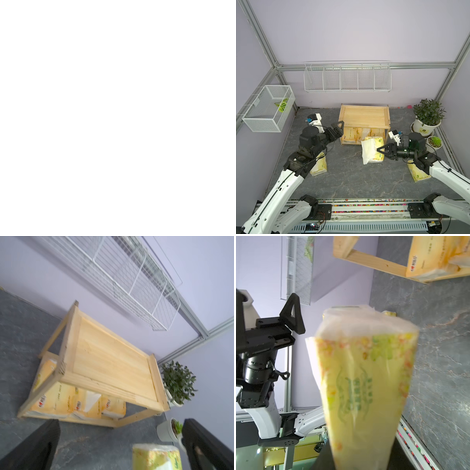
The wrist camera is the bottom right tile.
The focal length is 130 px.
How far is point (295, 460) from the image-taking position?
1.129m

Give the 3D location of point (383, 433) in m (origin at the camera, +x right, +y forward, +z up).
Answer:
(0.013, 0.056, -0.032)

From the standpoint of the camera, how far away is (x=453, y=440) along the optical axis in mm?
230

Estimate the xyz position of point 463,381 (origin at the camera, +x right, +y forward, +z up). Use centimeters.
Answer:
(19.0, 21.5, -4.6)

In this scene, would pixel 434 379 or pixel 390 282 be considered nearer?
pixel 434 379

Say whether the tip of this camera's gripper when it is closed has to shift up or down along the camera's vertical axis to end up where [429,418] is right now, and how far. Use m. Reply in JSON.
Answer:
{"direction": "down", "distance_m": 0.085}

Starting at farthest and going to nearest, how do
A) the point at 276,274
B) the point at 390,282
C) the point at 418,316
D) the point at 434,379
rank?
the point at 276,274 → the point at 390,282 → the point at 418,316 → the point at 434,379

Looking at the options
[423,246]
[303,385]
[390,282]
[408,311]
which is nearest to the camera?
[423,246]

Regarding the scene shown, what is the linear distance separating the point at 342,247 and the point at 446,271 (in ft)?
0.553

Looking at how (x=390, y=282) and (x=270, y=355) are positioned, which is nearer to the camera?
(x=270, y=355)

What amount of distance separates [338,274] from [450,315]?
563mm

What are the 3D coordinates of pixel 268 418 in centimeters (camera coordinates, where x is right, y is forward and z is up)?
(-25.7, 41.9, -18.6)

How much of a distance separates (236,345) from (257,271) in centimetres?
54.8

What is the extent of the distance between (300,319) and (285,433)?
40.1cm

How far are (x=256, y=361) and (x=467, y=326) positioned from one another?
399 mm

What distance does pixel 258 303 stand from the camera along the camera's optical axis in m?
0.613

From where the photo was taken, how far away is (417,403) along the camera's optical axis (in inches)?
12.38

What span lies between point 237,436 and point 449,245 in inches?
43.19

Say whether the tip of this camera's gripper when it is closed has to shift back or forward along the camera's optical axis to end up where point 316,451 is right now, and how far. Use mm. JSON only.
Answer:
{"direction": "back", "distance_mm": 29}

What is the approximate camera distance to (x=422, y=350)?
30.4 cm

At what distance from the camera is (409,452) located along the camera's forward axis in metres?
0.341

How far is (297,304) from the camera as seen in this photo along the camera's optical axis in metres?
0.272

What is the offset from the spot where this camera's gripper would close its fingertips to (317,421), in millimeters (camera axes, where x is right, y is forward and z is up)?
(-131, 379, -176)

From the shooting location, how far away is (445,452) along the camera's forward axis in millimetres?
242

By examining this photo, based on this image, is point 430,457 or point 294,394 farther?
point 294,394

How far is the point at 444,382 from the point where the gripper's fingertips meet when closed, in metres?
0.231

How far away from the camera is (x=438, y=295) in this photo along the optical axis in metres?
0.266
